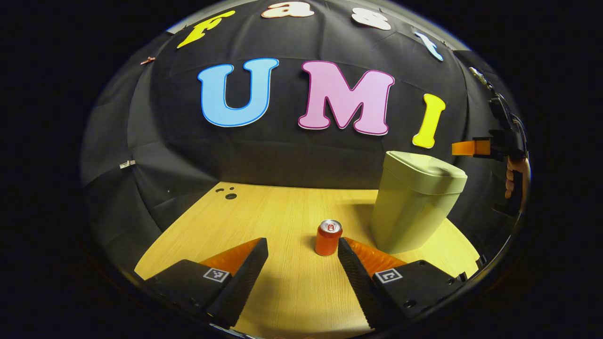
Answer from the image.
Looking through the camera, the point at 328,204 is about 59.8 cm away.
Straight-line distance, the point at 325,251 to the point at 317,117: 49.3 cm.
The distance separating the point at 250,250 and the point at 289,80 is roughly 56.8 cm.
As far as I can tell, the point at 325,251 is 33.1 cm from the camera.
Checking the point at 317,117 against the point at 275,153, the one with less depth is the point at 317,117.
From where the picture was taken, the point at 289,80 is about 44.3 cm away.
From where the picture was taken, the point at 250,250 is about 11.9 cm away.
